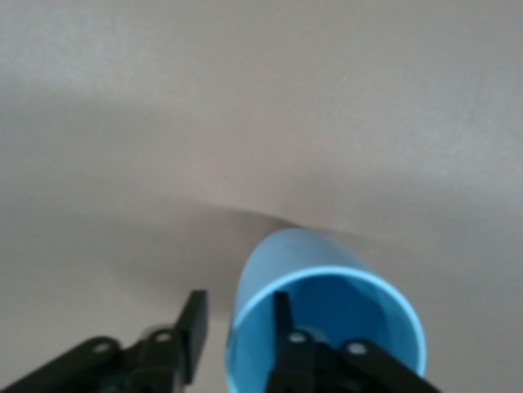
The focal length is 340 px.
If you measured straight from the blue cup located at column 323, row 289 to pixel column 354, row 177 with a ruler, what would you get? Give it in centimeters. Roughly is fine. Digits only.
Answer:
7
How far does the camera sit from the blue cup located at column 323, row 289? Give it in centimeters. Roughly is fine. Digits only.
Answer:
22
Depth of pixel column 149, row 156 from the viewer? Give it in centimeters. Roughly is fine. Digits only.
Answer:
21
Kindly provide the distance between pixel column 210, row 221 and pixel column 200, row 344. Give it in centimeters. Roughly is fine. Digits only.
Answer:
9
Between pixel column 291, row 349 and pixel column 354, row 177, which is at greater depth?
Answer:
pixel column 354, row 177
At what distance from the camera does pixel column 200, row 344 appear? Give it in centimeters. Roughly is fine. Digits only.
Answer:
15
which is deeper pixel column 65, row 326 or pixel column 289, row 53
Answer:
pixel column 65, row 326
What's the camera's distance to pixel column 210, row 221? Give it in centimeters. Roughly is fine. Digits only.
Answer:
22
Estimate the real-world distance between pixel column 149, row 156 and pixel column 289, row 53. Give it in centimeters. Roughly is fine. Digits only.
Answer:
11
